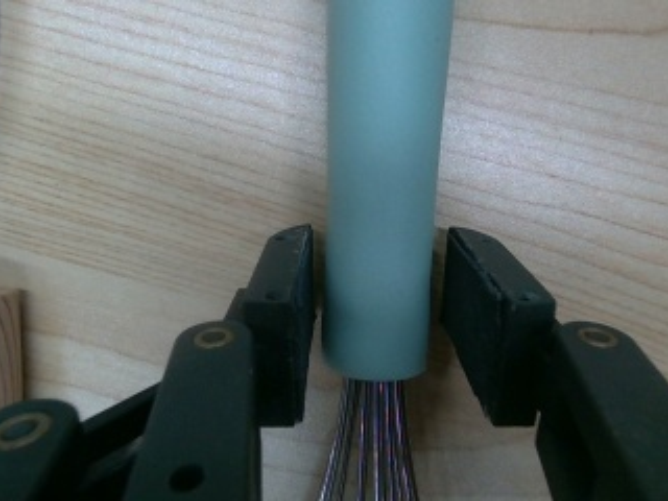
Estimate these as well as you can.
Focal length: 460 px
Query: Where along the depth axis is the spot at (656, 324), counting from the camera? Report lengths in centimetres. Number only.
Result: 11.0
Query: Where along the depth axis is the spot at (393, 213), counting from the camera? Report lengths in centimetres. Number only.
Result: 7.6
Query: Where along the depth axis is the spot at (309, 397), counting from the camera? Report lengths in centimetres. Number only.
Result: 11.2
